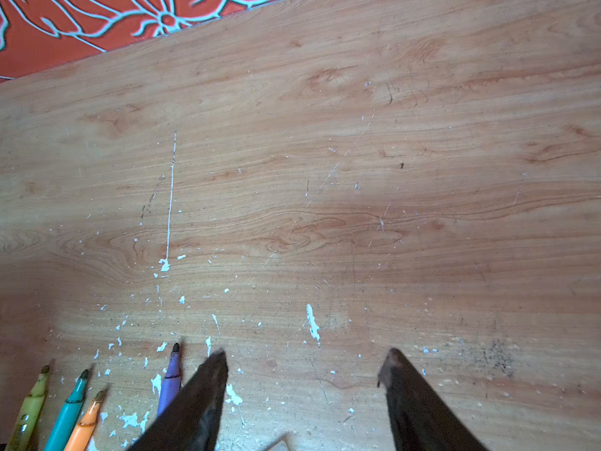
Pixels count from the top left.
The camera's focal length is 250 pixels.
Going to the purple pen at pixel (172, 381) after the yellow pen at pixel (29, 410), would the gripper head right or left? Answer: Right.
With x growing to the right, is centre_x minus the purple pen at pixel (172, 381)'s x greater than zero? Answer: Yes.
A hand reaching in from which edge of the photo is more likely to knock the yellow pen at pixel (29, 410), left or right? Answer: Left.
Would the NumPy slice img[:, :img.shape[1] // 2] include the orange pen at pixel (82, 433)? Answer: Yes.
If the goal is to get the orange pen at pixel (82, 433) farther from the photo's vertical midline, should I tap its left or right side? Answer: Right.
